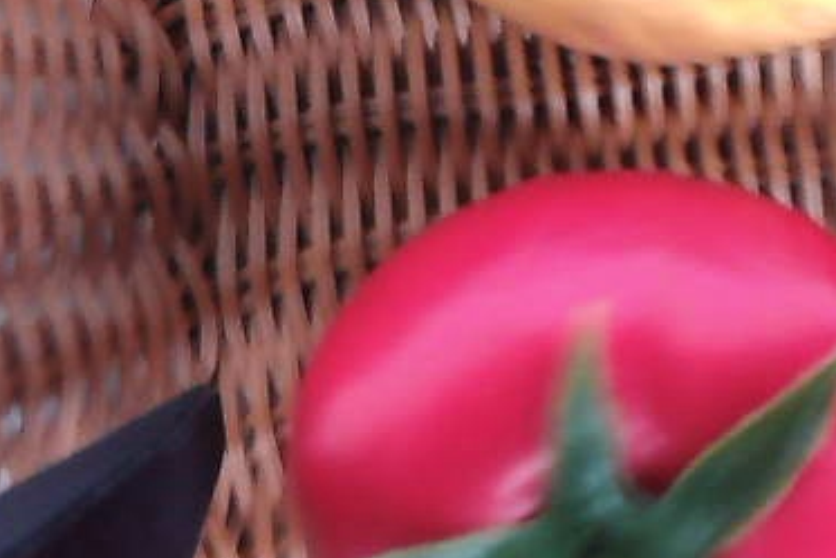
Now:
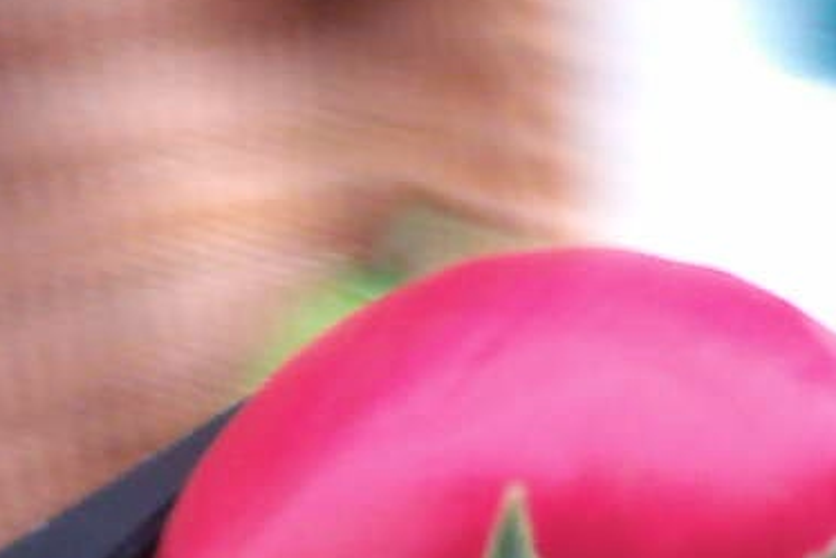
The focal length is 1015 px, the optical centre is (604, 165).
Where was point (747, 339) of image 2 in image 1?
moved
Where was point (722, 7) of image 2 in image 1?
out of view
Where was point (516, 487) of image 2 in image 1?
moved
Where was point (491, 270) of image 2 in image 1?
moved
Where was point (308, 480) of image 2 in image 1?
moved
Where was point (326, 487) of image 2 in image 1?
moved
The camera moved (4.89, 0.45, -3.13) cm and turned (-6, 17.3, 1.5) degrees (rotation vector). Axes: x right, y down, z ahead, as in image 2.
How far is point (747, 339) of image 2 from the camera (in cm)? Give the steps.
Same point in image 1: it moved, so can't triangulate
Depth: about 9.1 cm
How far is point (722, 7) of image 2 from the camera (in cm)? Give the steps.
Same point in image 1: out of view, so can't triangulate
Depth: about 24.0 cm
